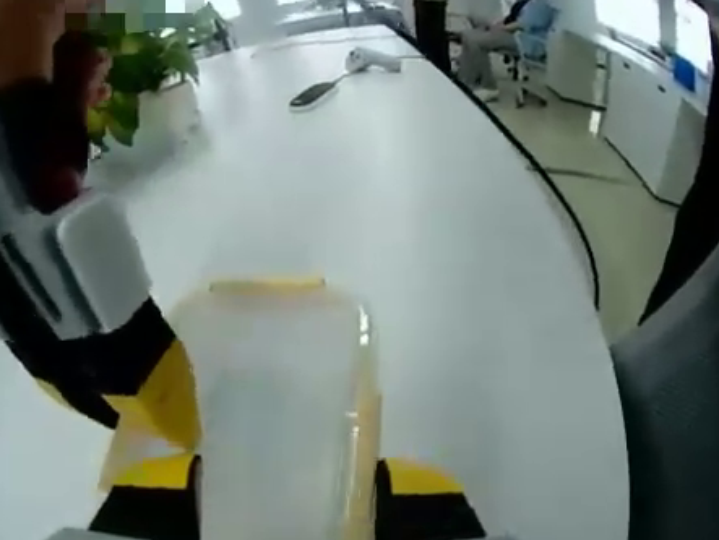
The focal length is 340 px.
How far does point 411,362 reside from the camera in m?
0.216

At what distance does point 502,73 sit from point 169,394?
4.240 m

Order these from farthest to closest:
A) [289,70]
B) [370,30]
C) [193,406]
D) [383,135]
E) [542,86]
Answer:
[542,86] > [370,30] > [289,70] > [383,135] > [193,406]

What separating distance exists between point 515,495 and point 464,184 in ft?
0.949

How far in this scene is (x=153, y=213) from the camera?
0.377 meters

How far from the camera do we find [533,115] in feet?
8.674

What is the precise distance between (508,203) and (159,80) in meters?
0.516

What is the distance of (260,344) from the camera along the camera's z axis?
0.233 meters

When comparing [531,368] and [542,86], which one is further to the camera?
[542,86]

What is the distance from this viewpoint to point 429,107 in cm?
49.6

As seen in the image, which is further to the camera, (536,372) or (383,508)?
(536,372)

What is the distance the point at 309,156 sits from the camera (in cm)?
41.3

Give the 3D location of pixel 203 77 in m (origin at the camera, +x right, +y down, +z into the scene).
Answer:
(-0.502, -0.695, 0.975)

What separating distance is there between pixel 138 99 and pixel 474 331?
534 mm

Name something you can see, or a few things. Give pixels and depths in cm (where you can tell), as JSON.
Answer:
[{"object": "clear plastic food container", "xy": [281, 435]}, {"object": "potted plant", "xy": [153, 70], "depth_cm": 39.1}, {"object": "white table", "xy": [442, 242], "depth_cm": 28.8}]

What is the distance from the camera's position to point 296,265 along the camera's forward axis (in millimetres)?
283

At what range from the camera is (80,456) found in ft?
0.547

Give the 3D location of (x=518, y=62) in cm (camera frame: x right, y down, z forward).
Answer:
(179.5, -218.9, 287.0)
